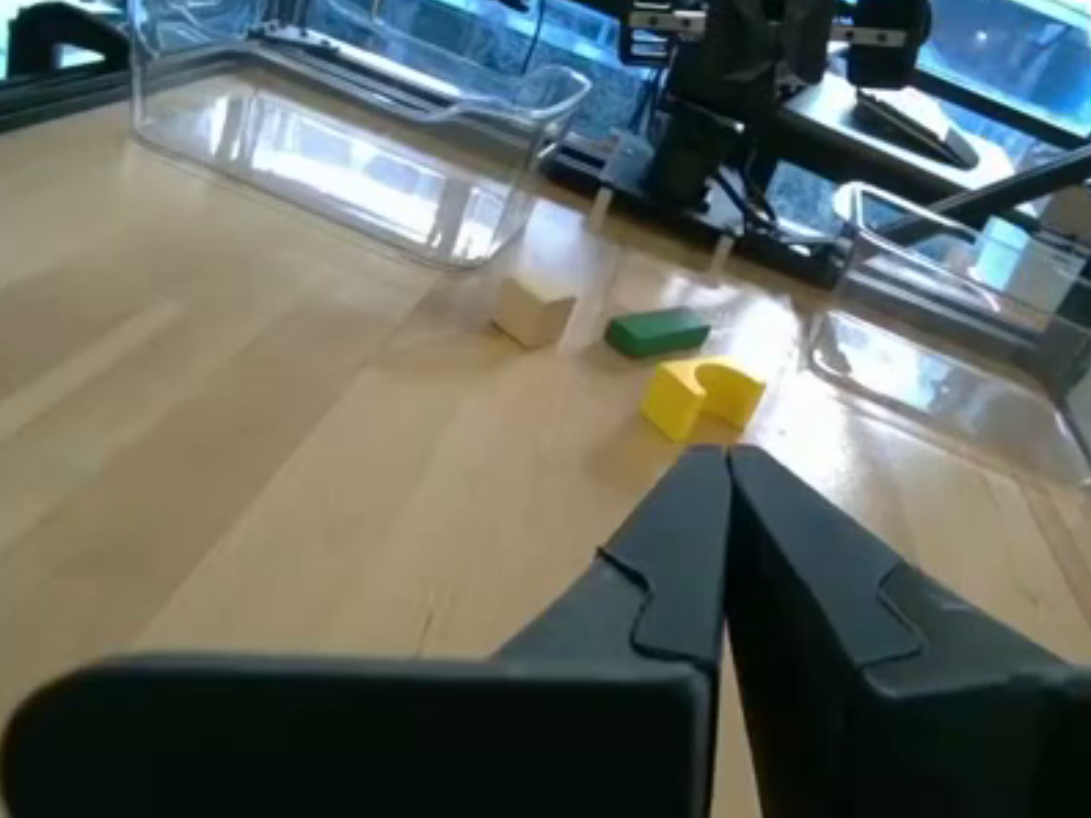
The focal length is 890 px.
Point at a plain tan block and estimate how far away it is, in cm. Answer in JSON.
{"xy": [533, 309], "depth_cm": 48.6}
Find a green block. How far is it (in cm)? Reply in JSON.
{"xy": [668, 331], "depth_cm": 54.9}
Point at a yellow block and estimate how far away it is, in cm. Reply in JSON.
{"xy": [698, 386], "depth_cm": 45.9}
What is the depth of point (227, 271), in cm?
44.8
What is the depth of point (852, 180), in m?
1.146
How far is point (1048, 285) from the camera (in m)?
0.714
